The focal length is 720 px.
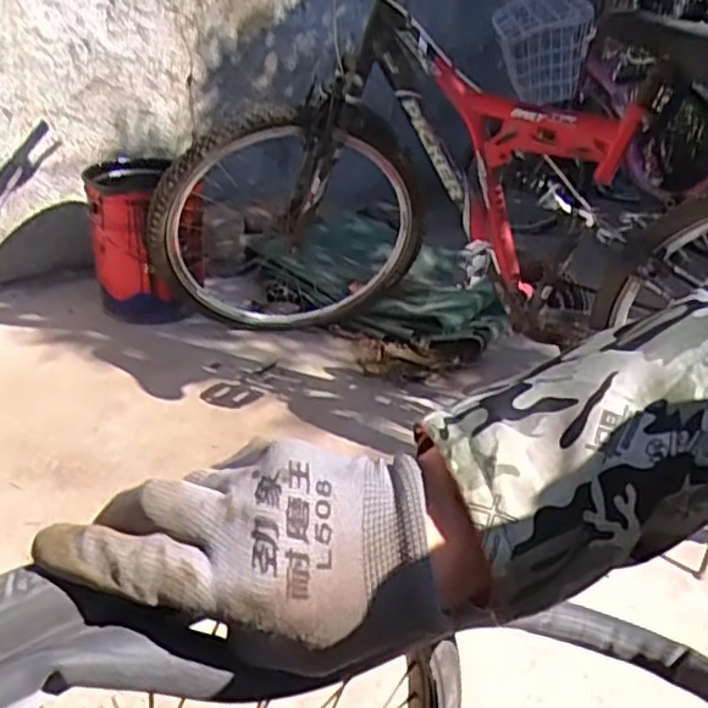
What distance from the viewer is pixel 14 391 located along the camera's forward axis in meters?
1.55

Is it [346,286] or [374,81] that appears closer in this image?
[374,81]

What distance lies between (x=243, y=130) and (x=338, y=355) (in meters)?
0.60

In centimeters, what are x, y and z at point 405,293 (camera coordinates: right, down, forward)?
(14.8, -17.2, 206.3)

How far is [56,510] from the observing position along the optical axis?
1.25 m

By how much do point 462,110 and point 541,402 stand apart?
110.4cm

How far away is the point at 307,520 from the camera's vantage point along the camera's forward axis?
276mm

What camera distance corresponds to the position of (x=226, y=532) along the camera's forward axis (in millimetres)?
273

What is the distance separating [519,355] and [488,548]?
1.64 meters

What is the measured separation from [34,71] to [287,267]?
79.2 cm

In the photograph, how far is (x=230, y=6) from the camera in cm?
195.5

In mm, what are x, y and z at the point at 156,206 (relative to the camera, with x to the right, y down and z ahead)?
(-413, -308, 1516)

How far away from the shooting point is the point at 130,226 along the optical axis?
1679 millimetres

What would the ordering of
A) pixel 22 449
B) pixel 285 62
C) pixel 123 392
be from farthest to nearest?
pixel 285 62, pixel 123 392, pixel 22 449

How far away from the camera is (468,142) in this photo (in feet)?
4.33

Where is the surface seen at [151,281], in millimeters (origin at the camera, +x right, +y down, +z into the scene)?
(-486, -175, 1742)

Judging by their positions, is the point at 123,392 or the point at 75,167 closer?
the point at 123,392

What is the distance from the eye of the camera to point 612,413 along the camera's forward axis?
0.30 metres

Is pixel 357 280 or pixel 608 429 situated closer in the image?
pixel 608 429

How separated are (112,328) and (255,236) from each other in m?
0.51

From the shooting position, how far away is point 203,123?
82.98 inches

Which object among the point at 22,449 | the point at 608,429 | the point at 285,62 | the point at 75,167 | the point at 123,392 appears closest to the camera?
the point at 608,429

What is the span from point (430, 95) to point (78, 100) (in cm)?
102.1
